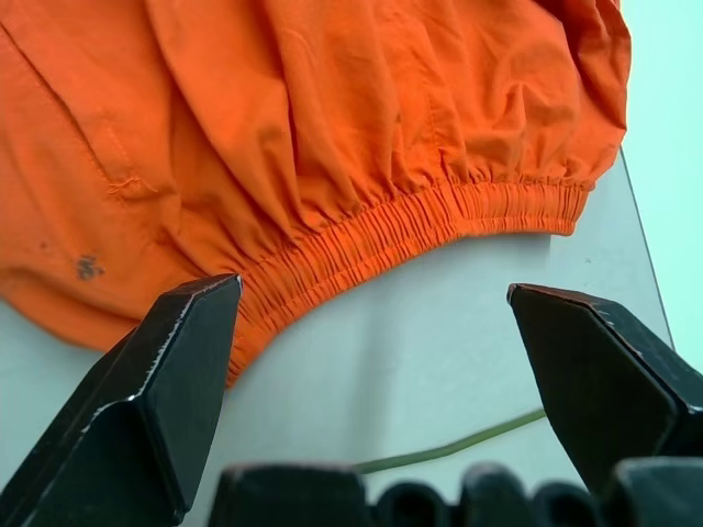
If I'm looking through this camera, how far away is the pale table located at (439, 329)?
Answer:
~0.202 meters.
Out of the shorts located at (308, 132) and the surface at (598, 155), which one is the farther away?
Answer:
The surface at (598, 155).
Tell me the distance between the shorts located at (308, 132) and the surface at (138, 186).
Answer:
~0.057 meters.
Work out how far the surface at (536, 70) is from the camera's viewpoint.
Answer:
~0.213 meters.
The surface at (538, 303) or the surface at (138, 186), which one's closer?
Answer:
The surface at (538, 303).
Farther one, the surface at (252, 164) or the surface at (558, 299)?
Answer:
The surface at (252, 164).
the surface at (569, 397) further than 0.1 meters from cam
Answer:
Nope.
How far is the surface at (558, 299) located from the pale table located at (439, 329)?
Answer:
~0.123 meters.
